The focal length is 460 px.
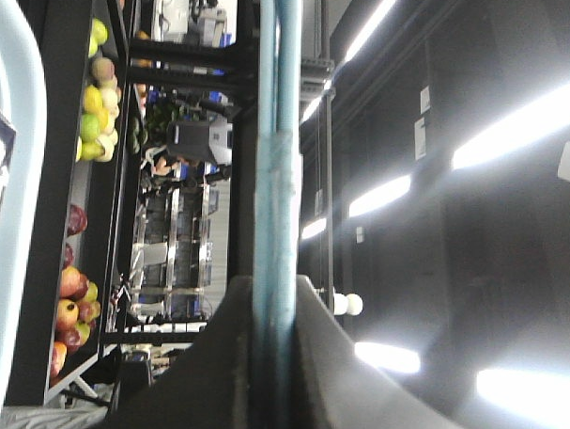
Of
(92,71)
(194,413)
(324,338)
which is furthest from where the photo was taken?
(92,71)

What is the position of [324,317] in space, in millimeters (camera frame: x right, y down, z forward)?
(8, 21, 96)

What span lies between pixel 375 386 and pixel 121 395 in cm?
45.0

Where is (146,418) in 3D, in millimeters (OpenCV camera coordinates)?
(-18, 26, 62)

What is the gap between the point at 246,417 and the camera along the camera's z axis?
6.8 centimetres

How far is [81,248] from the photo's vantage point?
1.556 meters

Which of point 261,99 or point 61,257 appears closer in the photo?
point 261,99

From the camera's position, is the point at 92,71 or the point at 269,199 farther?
the point at 92,71

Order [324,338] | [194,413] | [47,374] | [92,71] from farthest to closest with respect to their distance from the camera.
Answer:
[92,71]
[47,374]
[324,338]
[194,413]

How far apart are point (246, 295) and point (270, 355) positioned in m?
0.017

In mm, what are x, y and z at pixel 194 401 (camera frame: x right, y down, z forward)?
(-13, 26, 67)

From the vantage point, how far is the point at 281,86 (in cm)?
9.5

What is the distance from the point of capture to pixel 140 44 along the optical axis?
187.4 cm

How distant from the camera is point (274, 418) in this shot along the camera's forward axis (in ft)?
0.287

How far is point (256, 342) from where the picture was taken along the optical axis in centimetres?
9.2

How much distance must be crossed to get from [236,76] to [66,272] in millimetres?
1180

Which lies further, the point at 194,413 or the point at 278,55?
the point at 278,55

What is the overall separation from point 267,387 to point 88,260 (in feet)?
5.312

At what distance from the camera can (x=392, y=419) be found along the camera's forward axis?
6.5 cm

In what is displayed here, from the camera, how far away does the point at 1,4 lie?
0.839 feet

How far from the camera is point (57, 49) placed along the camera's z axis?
1.073 metres

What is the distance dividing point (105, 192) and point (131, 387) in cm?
126.5

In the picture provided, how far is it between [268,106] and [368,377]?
0.055 meters
